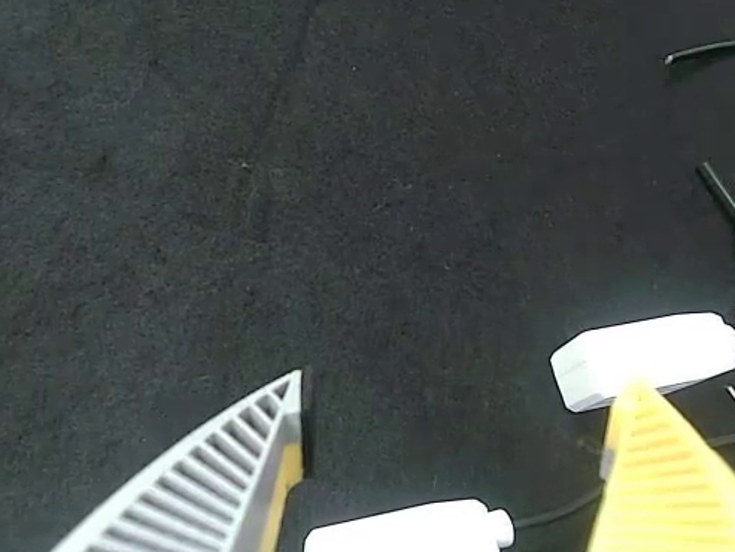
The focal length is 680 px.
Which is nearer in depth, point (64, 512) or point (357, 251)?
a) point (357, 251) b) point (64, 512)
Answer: b) point (64, 512)
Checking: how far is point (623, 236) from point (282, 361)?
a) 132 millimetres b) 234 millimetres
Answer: a) 132 millimetres
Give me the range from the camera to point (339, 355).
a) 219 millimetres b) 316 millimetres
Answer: a) 219 millimetres
